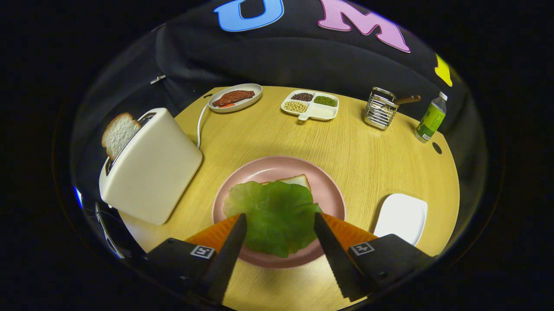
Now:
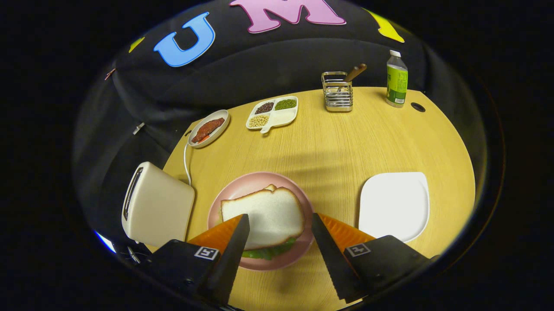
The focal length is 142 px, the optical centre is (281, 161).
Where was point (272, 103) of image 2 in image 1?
[311, 95]
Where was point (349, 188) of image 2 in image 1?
[371, 199]
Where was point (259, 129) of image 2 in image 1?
[296, 115]
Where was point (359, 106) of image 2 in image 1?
[391, 128]
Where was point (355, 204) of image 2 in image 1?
[374, 214]
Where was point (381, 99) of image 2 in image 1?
[411, 130]
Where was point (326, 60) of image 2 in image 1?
[376, 76]
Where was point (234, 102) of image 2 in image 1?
[270, 81]
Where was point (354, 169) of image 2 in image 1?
[378, 182]
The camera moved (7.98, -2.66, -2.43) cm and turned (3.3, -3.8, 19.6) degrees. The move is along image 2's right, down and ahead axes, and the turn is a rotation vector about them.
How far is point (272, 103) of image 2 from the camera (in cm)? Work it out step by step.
In image 1: (311, 95)
Lens distortion: too large to triangulate
Depth by eye: about 47.4 cm
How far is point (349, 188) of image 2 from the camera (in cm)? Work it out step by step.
In image 1: (371, 199)
Lens distortion: too large to triangulate
Depth by eye: about 22.3 cm
